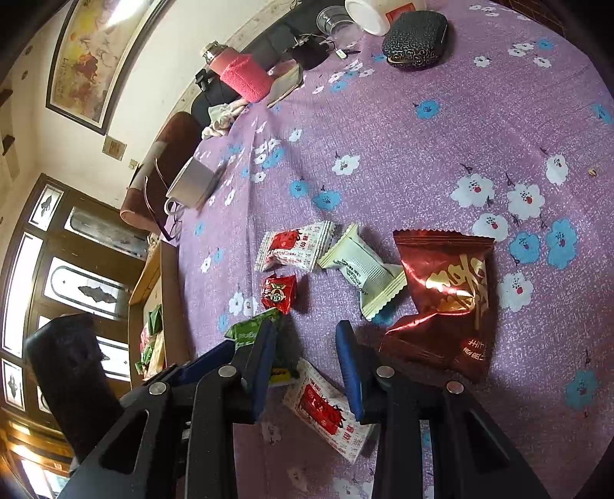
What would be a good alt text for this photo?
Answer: A black gripper reaches towards small wrapped snacks on a purple floral tablecloth in a home.
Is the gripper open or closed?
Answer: The gripper is open, with a gap between its two black fingers.
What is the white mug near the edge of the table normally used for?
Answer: It is normally used for drinking hot drinks such as tea or coffee.
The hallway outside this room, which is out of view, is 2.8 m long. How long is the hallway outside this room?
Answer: 2.8 m
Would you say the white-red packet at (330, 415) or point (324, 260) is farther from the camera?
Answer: Point (324, 260).
